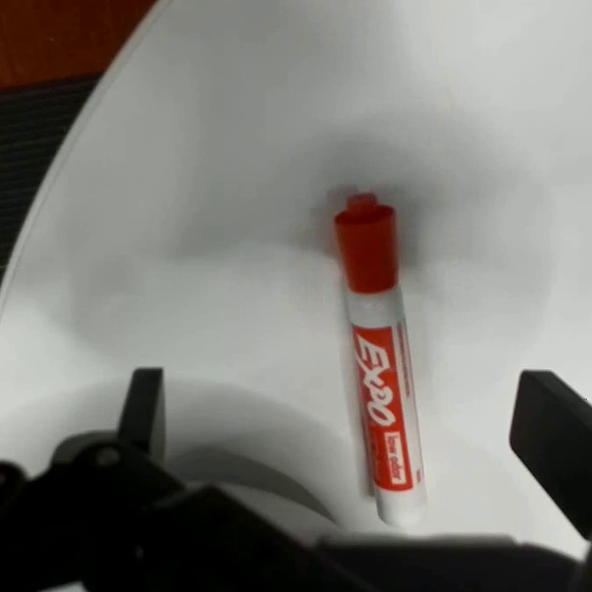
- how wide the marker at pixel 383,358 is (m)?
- Approximately 0.017 m.
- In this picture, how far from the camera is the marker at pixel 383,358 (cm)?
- Approximately 20.7 cm.
